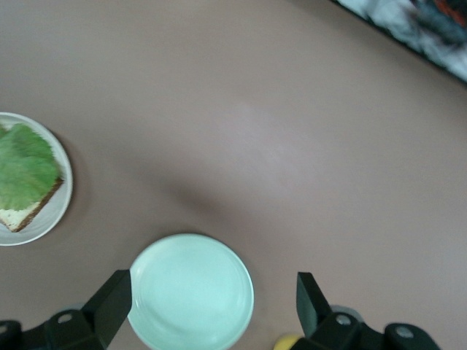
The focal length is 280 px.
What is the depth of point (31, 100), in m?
0.436
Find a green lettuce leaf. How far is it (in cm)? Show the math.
Pixel: (30, 171)
Edge pixels: (29, 127), (29, 205)
Span in pixels = 205 - 127 = 78 px
Actual span ≈ 11.7 cm
Distance from the camera = focal length × actual span / span in pixels = 280 × 11.7 / 78 = 42.0 cm
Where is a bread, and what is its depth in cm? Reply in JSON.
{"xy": [15, 220], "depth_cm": 43.1}
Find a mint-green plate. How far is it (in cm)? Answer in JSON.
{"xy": [192, 286], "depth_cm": 44.9}
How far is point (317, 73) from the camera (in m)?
0.439
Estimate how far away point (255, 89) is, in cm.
43.9
